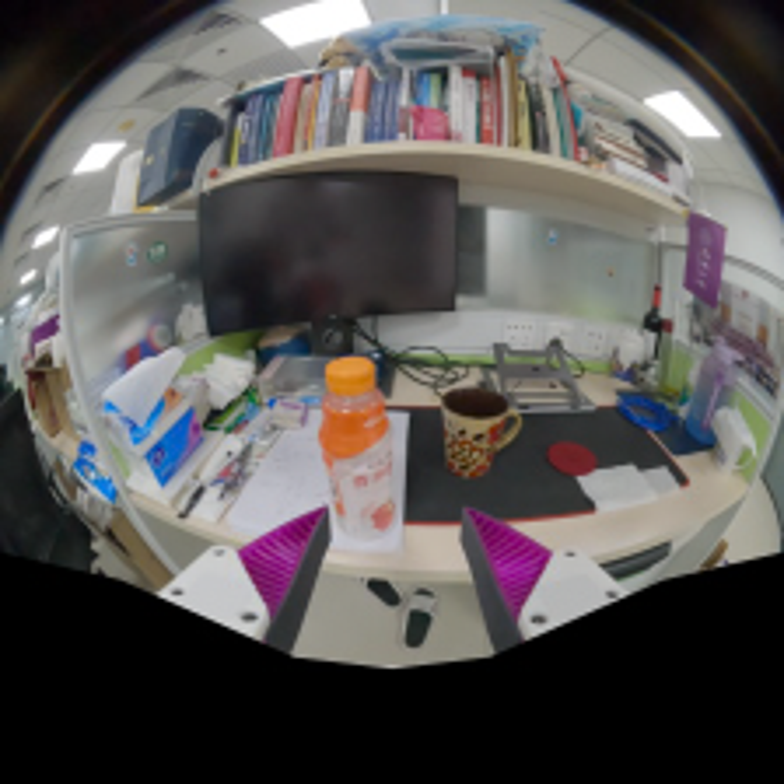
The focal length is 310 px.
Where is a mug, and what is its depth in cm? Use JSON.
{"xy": [481, 428], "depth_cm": 35.2}
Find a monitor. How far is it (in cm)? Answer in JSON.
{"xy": [330, 253], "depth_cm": 56.8}
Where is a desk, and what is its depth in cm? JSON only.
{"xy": [596, 526], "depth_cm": 28.7}
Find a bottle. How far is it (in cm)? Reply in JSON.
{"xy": [358, 456], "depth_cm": 24.4}
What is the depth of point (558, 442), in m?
0.45
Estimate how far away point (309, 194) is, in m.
0.50
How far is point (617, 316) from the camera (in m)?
0.69
